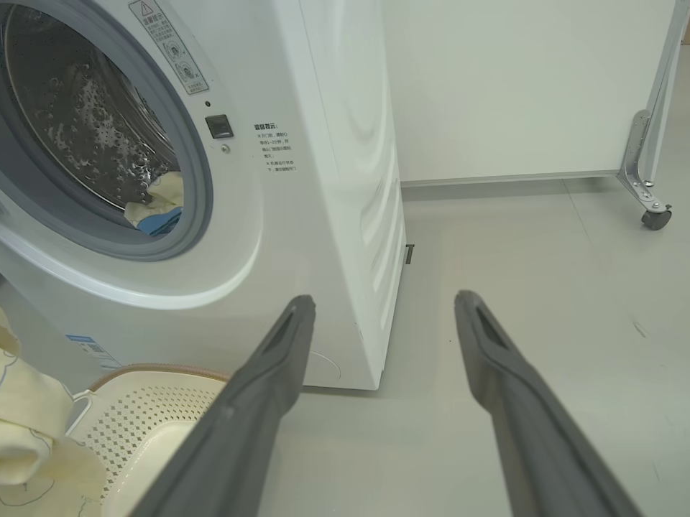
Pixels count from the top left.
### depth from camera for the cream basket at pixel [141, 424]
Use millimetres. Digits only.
601

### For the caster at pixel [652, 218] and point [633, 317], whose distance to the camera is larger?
caster at pixel [652, 218]

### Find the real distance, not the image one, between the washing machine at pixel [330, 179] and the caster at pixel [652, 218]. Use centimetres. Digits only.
75.4

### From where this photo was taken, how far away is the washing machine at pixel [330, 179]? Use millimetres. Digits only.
357

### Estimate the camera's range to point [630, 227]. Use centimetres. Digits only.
71.8

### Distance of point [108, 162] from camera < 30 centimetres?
no

